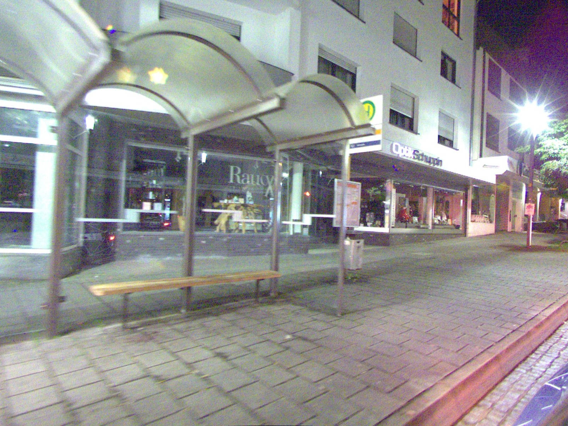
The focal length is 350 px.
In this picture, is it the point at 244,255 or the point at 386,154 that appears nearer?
the point at 244,255

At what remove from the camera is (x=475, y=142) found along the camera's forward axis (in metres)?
18.3

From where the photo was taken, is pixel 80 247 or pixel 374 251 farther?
pixel 374 251

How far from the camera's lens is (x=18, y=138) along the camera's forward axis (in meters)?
9.02

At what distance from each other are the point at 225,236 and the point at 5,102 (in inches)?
207

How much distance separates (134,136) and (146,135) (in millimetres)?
284

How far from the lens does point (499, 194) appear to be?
77.5 ft

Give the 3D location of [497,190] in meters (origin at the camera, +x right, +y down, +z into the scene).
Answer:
(12.60, -1.27, 21.23)

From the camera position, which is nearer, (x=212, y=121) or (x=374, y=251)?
(x=212, y=121)

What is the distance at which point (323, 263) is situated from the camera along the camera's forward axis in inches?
338

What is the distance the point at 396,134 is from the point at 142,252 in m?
9.89

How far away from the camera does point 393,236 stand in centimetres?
1348

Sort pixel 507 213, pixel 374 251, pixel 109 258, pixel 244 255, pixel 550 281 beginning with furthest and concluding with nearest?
pixel 507 213 → pixel 374 251 → pixel 244 255 → pixel 109 258 → pixel 550 281

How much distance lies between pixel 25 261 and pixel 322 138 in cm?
544

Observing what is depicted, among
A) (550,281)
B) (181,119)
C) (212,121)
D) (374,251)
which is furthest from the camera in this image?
(374,251)

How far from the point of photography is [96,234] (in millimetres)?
7477

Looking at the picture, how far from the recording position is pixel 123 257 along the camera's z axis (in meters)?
8.17

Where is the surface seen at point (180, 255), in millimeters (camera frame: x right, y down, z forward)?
(-2609, 1012, 8759)

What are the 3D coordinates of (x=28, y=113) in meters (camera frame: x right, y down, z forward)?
(-4.85, -1.83, 6.52)

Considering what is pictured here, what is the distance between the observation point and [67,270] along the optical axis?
6.50m

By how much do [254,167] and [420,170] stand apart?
7.00 metres

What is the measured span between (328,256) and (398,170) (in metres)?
5.74

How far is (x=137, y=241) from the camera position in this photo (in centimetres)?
832
